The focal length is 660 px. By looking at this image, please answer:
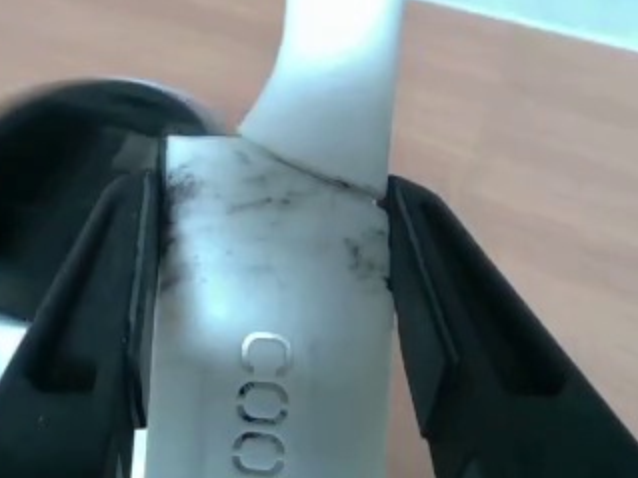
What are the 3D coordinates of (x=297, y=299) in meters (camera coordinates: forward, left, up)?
(0.123, 0.005, -0.011)

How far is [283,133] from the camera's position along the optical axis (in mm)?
126

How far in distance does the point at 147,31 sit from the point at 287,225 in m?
0.649

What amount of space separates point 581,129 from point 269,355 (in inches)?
21.71

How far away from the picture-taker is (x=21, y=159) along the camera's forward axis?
0.984ft

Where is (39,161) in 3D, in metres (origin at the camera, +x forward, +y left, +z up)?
(0.302, 0.137, 0.038)

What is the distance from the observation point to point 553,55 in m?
0.643

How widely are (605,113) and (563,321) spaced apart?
0.721ft

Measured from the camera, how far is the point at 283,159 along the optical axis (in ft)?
0.415

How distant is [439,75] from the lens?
64.0 cm

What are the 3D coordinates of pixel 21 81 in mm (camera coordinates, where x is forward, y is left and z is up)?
(641, 312, 165)

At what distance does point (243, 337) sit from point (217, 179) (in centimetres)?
3.0

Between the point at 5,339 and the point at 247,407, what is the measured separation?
0.550 feet

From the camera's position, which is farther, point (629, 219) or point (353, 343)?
point (629, 219)

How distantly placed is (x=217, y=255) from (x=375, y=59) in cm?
4.9

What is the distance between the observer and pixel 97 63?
66.5 cm

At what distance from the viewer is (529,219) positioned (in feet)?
1.824

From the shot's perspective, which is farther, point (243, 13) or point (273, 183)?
point (243, 13)

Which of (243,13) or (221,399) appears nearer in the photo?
(221,399)

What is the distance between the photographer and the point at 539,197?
0.572m

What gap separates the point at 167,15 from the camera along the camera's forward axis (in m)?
0.706
